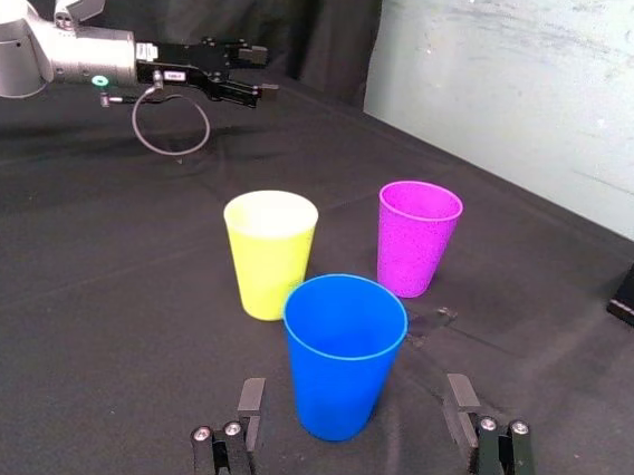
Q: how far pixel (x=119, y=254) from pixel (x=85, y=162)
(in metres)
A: 0.209 m
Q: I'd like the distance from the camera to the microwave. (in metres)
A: no microwave in this image
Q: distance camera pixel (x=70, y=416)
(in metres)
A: 0.254 m
